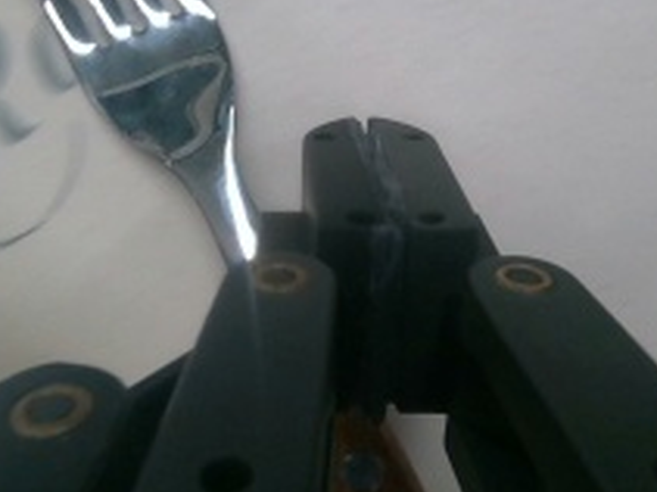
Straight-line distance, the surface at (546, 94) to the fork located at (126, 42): 7.1 centimetres.
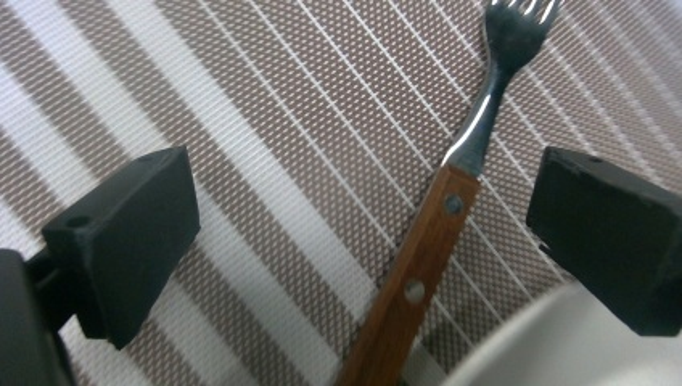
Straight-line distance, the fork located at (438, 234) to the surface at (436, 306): 3.4 centimetres.
